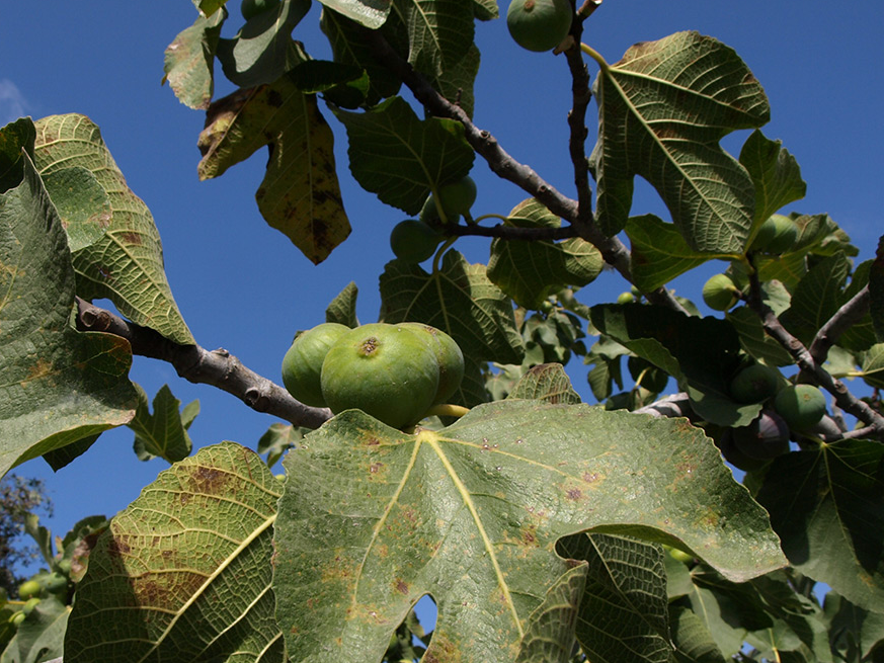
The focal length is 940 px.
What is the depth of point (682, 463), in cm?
28.5
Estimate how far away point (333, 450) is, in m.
0.299
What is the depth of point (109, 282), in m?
0.359
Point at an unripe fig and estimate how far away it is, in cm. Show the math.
Location: (381, 374)
Endpoints: (323, 365), (436, 380)
Size in pixels = √((436 − 323)² + (380 − 365)²) = 114 px
Actual size ≈ 4.1 cm
Distance from the camera = focal length × actual size ÷ size in pixels = 940 × 4.1 ÷ 114 = 33.8 cm
